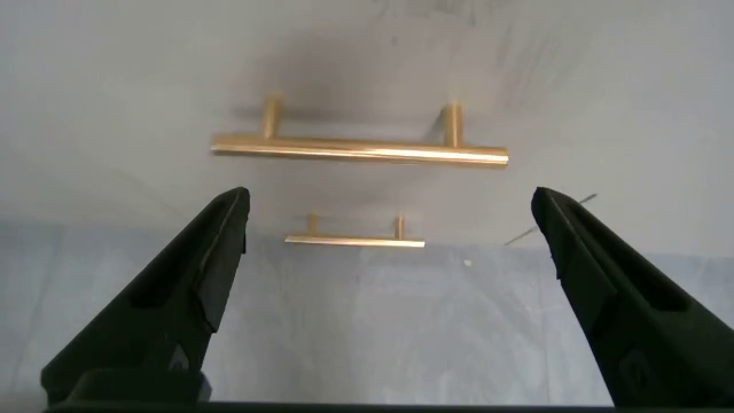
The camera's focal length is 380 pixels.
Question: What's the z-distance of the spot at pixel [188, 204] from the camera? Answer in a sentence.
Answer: In camera coordinates, the spot at pixel [188, 204] has a depth of 37.7 cm.

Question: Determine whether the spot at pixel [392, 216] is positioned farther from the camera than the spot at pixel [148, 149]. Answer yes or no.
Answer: yes

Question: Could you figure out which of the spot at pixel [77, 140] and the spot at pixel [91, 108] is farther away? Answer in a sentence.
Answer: When the spot at pixel [77, 140] and the spot at pixel [91, 108] are compared by camera distance, the farther is the spot at pixel [77, 140].

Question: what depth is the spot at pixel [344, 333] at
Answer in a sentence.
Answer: Relative to the camera, the spot at pixel [344, 333] sits at a depth of 54.7 cm.

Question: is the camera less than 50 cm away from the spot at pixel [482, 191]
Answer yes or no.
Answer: yes

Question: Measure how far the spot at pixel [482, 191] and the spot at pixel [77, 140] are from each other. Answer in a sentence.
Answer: Measured in 3D, the distance from the spot at pixel [482, 191] to the spot at pixel [77, 140] is 30.8 cm.

